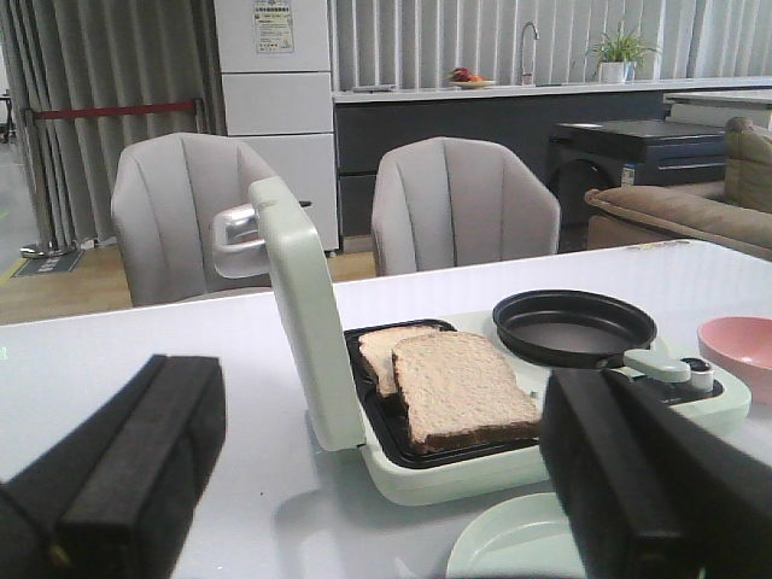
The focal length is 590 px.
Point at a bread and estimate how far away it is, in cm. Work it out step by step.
Position in the image: (462, 397)
Opposite edges: (402, 397), (516, 380)
Size in pixels = sqrt((516 - 402)**2 + (397 - 380)**2) = 115 px
Physical size ~ 9.8 cm
Depth = focal length * physical size / size in pixels = 590 * 9.8 / 115 = 50.3 cm
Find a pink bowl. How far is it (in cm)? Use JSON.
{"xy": [736, 343], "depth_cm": 67.1}
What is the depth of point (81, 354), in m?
0.748
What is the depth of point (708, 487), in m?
0.072
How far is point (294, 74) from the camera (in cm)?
316.0
